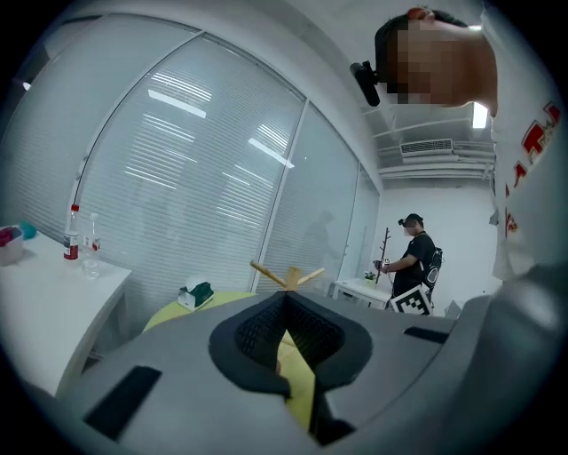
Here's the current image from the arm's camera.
[request] Does the camera see the tree @ [290, 277] at a greater distance than the point at [251, 288]? (Y/N)
[reply] N
[request] Does the camera see the point at [281, 216] at a greater distance than the point at [362, 290]? (Y/N)
[reply] N
[request] Does the camera see the point at [215, 293] at a greater distance than the point at [286, 205]? (Y/N)
[reply] N
[request] Does the camera see the point at [375, 298] at a greater distance than the point at [335, 116]? (Y/N)
[reply] N
